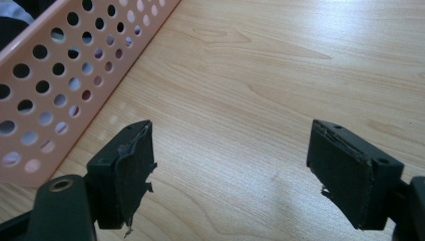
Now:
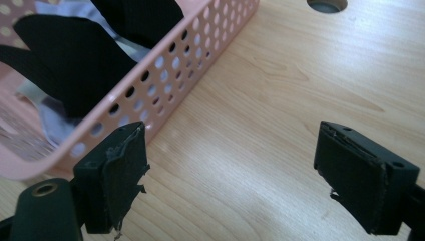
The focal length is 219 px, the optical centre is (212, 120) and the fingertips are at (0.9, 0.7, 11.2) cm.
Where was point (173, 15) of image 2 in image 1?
out of view
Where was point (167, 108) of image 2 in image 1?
[97, 93]
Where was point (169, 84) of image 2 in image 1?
[87, 65]
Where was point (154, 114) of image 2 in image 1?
[78, 99]
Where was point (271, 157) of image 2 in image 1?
[213, 125]
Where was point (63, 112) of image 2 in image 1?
out of view
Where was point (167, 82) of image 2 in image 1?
[83, 62]
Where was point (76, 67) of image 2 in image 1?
out of view
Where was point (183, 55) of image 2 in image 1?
[96, 30]
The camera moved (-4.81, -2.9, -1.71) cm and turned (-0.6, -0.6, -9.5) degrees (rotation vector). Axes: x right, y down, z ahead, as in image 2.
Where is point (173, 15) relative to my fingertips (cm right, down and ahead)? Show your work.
In image 1: out of view, so can't triangulate
Depth by eye ≈ 24.2 cm
Right of the camera = (x - centre x) · depth / focal length = (173 - 212) · 24.2 / 219 = -4.3 cm
Down from the camera = (y - centre y) · depth / focal length = (15 - 120) · 24.2 / 219 = -11.6 cm
Offset = (right, down, depth) - fingertips = (-4.3, -11.6, 24.2) - (0.9, 0.7, 11.2) = (-5.2, -12.3, 13.0) cm
Is that point where the fingertips would close? no
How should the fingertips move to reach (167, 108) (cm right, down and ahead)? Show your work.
In image 1: (97, 93)
Lens distortion: small
With the camera's turn undone = (97, 93) rotated by (0.6, 0.6, 9.5) degrees = (106, 72)
Parallax in x = 106 - 167 = -61 px
Pixels from centre = 106 - 212 = -106 px
Depth = (focal length · move right - pixels from centre · move ahead) / parallax = (219 · (-4.81) - (-106) · (-1.71)) / (-61) = (-1053.39 - 181.26) / (-61) = -1234.65 / (-61) = 20.2 cm
Right of the camera = (x - centre x) · depth / focal length = (167 - 212) · 20.2 / 219 = -4.2 cm
Down from the camera = (y - centre y) · depth / focal length = (108 - 120) · 20.2 / 219 = -1.1 cm
Offset = (right, down, depth) - fingertips = (-4.2, -1.1, 20.2) - (0.9, 0.7, 11.2) = (-5.1, -1.8, 9.0) cm
Is that point where the fingertips would close? no
